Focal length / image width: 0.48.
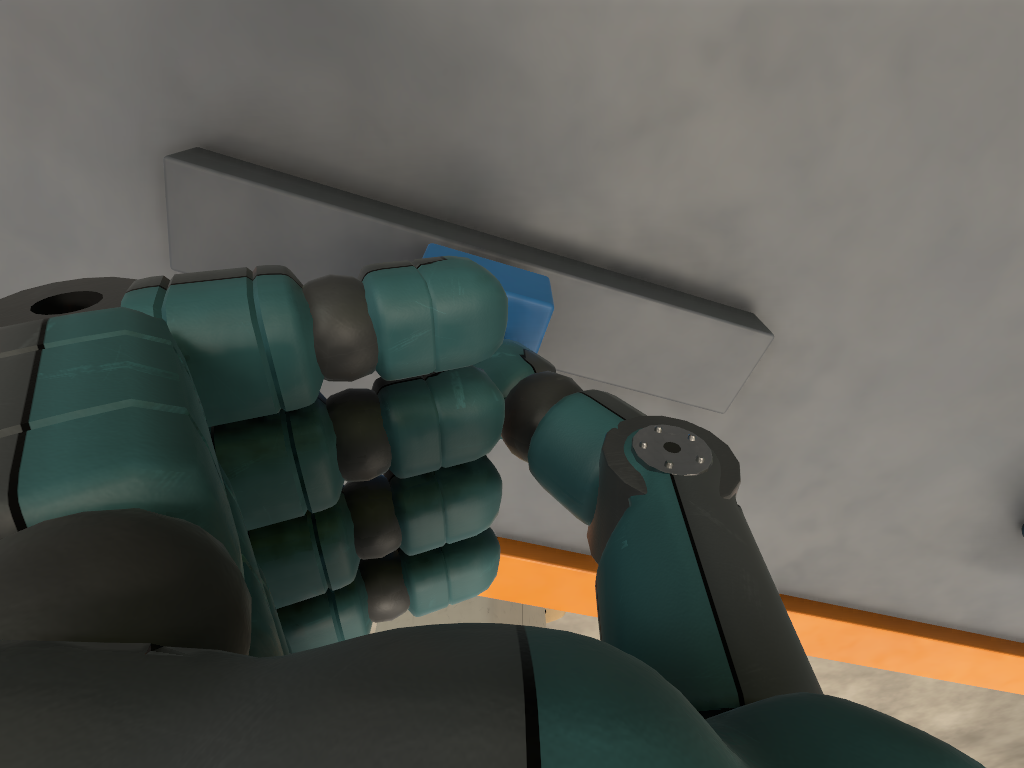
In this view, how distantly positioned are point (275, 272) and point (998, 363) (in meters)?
0.367

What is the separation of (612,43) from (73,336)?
0.210m

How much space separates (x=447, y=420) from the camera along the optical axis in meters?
0.119

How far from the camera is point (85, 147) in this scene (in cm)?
22.3

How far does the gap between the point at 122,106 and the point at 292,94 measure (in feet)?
0.239

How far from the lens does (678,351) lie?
9.84 inches

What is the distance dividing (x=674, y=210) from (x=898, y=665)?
44.4cm

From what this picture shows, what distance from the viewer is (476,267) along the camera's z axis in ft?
0.364

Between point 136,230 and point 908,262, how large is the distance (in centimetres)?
37.6

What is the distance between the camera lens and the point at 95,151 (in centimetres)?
22.3

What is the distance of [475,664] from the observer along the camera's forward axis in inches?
1.29

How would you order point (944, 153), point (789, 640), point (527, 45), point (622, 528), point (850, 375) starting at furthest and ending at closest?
point (850, 375), point (944, 153), point (527, 45), point (622, 528), point (789, 640)

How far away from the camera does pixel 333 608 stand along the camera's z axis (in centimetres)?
13.6

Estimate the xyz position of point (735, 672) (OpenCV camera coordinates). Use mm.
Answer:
(33, 43, 75)

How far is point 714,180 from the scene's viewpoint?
0.756 feet

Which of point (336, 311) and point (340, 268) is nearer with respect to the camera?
point (336, 311)

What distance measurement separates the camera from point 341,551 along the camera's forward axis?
12.4 cm

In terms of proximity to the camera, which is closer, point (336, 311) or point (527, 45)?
point (336, 311)

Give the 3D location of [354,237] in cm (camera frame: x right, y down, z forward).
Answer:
(-6.8, -6.3, 21.9)

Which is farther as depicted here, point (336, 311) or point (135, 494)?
point (336, 311)

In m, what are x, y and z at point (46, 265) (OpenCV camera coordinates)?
(-0.231, -0.059, 0.251)

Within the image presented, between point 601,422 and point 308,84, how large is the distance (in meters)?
0.190

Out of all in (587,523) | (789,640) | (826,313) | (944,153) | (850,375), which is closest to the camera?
(789,640)
